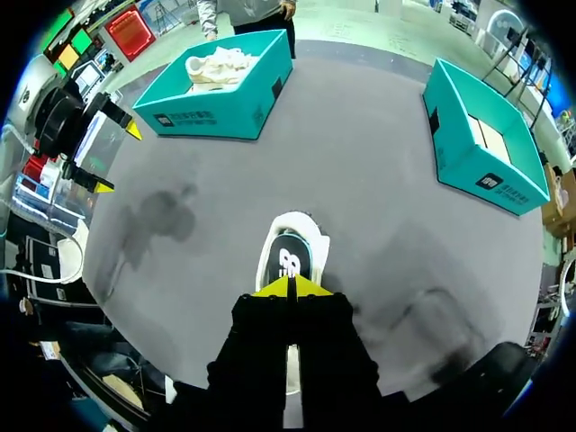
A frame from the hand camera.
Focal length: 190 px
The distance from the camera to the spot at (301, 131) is 385 millimeters.
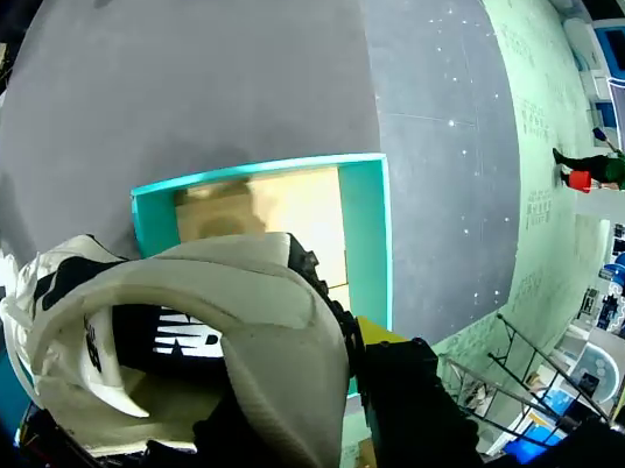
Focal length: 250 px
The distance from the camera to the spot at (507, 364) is 2252 millimeters.
